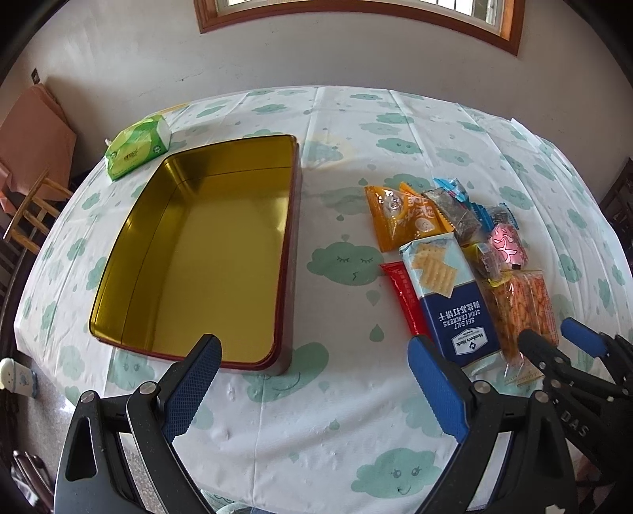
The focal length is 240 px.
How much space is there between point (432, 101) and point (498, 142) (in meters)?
0.184

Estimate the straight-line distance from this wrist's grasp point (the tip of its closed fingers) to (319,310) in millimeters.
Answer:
62

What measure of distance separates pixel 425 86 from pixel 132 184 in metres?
1.230

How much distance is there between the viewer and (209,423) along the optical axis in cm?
14.8

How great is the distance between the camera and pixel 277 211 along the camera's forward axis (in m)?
0.248

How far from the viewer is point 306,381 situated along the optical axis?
165 millimetres

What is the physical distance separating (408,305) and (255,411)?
0.140m

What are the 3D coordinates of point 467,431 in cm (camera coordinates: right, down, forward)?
(4.7, 5.0, 5.2)

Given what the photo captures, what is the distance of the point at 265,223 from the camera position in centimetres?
24.0

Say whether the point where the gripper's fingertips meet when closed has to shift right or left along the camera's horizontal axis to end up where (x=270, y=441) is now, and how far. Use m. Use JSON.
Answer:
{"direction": "left", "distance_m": 0.032}

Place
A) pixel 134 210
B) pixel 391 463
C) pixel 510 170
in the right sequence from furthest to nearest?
pixel 510 170
pixel 134 210
pixel 391 463

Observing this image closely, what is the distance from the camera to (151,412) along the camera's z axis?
55 millimetres

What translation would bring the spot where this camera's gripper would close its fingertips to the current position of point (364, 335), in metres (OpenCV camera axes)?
(0.038, 0.016, 0.050)

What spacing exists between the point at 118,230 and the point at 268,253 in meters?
0.240

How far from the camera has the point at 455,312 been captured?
0.508 feet

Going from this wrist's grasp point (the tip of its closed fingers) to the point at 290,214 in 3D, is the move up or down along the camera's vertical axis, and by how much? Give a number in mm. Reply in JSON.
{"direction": "up", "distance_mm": 75}

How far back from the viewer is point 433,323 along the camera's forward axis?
154 mm

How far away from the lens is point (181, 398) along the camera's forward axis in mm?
71

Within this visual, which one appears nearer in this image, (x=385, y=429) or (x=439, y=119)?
(x=385, y=429)

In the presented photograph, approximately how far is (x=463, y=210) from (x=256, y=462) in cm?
28.2

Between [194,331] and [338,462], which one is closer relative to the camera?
[338,462]

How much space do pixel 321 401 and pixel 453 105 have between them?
0.641 m

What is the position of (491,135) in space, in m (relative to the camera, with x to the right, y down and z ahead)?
(0.361, -0.276, 0.347)

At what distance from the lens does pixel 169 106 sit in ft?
3.362

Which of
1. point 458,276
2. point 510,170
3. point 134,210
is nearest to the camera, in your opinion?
point 458,276

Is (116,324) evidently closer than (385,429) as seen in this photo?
No

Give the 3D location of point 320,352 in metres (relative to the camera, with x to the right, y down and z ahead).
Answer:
(0.004, 0.062, 0.176)
